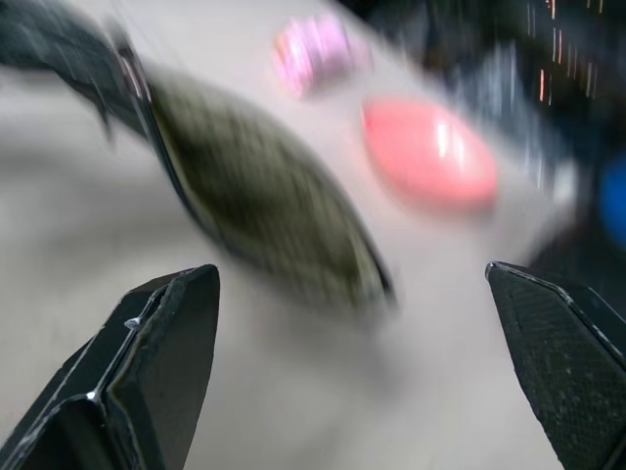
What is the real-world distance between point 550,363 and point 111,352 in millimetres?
79

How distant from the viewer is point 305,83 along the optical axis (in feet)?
1.525

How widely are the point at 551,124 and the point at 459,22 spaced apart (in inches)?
12.51

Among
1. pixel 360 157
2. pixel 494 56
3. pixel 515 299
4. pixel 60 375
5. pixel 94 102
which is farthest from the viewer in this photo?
pixel 494 56

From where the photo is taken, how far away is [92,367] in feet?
0.191

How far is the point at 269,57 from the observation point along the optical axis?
20.19 inches

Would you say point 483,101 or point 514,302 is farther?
point 483,101

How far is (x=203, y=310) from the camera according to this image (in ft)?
0.281

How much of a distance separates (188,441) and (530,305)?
75mm

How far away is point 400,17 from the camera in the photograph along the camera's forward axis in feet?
3.044

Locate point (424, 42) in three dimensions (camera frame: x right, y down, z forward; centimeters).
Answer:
(27.7, -46.0, 91.3)

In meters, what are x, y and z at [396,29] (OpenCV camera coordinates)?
(0.214, -0.496, 0.923)

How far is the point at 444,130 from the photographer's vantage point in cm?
44.1

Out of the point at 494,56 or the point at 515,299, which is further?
the point at 494,56

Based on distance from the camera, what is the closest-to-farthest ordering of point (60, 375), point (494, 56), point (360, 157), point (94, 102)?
point (60, 375), point (94, 102), point (360, 157), point (494, 56)

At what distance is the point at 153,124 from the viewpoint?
0.577 ft

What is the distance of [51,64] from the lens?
0.550 ft

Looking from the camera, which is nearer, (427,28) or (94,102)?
(94,102)

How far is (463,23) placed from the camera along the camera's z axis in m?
0.888

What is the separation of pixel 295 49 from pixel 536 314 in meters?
0.440

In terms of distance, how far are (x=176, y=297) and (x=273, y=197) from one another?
120 mm

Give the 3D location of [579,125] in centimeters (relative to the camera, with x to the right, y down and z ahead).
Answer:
(59.3, -23.9, 83.3)

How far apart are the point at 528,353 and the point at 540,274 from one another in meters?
0.017
